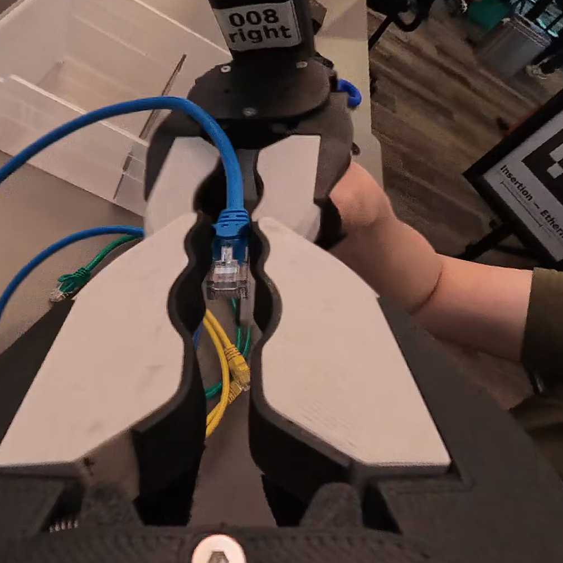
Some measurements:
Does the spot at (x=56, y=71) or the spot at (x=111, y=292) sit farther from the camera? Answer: The spot at (x=56, y=71)
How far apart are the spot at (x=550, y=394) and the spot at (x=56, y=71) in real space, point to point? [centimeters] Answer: About 63.9 cm
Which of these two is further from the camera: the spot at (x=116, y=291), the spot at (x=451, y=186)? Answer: The spot at (x=451, y=186)
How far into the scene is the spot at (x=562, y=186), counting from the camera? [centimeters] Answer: About 79.0 cm
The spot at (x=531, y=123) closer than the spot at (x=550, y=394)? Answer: No
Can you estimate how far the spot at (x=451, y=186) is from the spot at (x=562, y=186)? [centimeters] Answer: About 180.3 cm
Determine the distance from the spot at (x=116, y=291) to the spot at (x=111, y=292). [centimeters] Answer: About 0.1 cm
